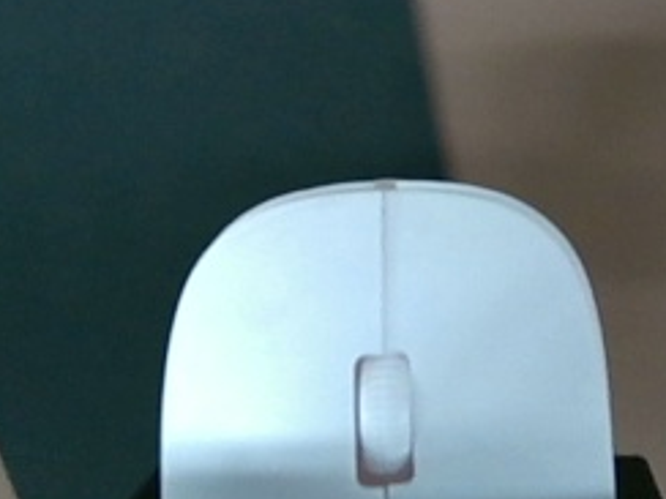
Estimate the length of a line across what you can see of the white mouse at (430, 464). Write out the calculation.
Physical size: about 5.8 cm
Opposite edges: (161, 468), (609, 463)
Size in pixels = sqrt((609 - 161)^2 + (468 - 463)^2) = 448 px
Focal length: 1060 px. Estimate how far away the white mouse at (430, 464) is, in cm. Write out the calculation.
Distance = focal length * physical size / size in pixels = 1060 * 5.8 / 448 = 13.7 cm
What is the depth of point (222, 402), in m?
0.136
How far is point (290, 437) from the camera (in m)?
0.135
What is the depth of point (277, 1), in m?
0.270
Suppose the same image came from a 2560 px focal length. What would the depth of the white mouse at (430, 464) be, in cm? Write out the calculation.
Distance = focal length * physical size / size in pixels = 2560 * 5.8 / 448 = 33.1 cm
